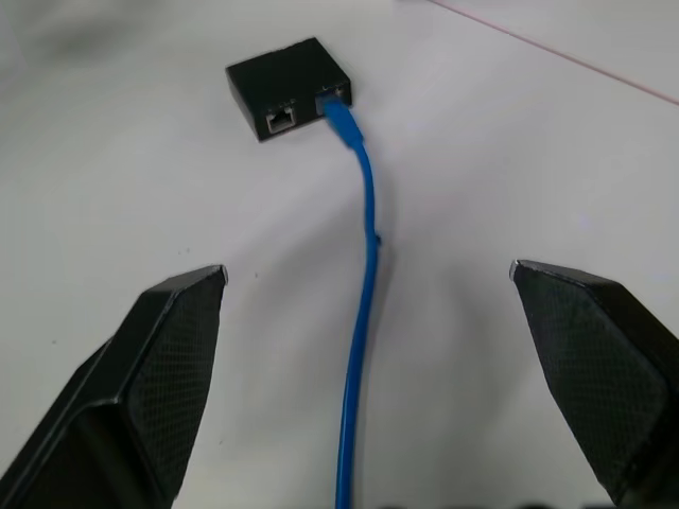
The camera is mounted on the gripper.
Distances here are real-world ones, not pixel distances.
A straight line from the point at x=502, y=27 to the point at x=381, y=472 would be 259 millimetres long.
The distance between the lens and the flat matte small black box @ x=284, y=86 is 209 millimetres.
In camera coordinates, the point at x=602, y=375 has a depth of 70 millimetres.
